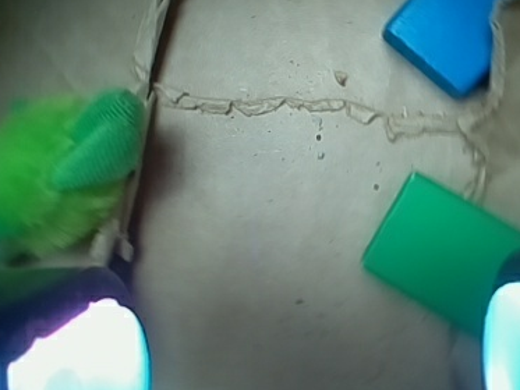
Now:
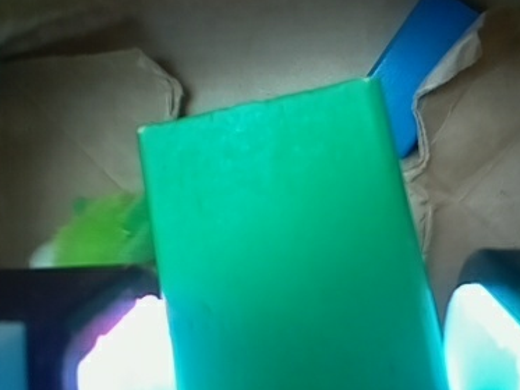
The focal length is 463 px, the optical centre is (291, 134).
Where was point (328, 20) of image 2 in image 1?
out of view
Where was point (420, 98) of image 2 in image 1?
[503, 6]
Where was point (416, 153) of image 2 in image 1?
[484, 88]
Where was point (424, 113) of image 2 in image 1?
[505, 29]
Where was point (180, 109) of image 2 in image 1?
[171, 2]
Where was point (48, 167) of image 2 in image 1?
out of view
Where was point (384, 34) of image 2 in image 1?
out of view
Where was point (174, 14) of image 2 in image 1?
out of view
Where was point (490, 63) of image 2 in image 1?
out of view
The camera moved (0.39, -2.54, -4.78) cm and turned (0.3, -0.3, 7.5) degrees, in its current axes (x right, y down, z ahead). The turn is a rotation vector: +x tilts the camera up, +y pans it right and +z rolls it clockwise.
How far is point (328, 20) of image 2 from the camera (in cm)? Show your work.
Same point in image 1: out of view, so can't triangulate
Estimated depth ≈ 19.2 cm
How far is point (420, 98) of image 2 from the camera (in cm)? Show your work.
Same point in image 1: (503, 6)
Lens distortion: small
Corrected for the turn = (503, 6) rotated by (-0.3, 0.3, -7.5) degrees = (487, -18)
Disparity in y = -18 - 98 = -116 px
Pixels from centre = -18 - 134 = -152 px
Depth = (focal length · move down - pixels from centre · move ahead) / disparity = (463 · (-2.54) - (-152) · (-4.78)) / (-116) = (-1176.02 - 726.56) / (-116) = -1902.58 / (-116) = 16.4 cm
